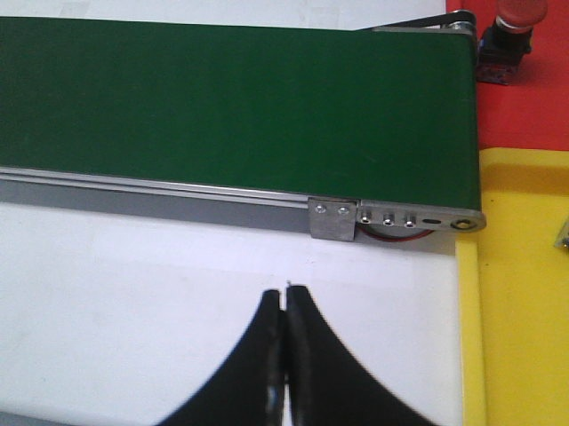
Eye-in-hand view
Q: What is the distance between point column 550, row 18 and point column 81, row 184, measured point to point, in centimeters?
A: 45.7cm
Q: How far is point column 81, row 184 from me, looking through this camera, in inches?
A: 12.8in
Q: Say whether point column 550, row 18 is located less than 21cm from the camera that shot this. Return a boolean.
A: False
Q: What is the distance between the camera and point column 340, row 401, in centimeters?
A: 6.6cm
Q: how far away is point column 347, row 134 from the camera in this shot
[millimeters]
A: 312mm
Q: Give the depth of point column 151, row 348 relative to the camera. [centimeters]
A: 32.8cm
